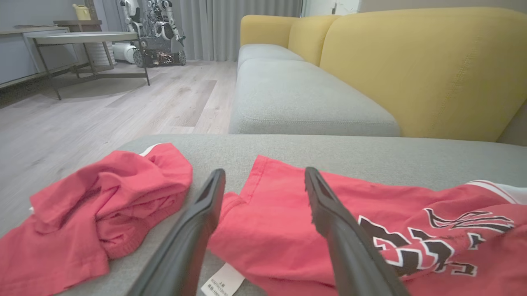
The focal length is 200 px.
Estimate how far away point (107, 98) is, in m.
1.623
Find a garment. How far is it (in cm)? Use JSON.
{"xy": [99, 209], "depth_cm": 18.4}
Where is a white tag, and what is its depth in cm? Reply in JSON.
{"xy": [222, 285], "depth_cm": 17.8}
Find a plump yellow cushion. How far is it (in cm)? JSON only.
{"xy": [434, 61], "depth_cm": 58.5}
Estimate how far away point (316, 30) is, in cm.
156.4
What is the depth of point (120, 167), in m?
0.211
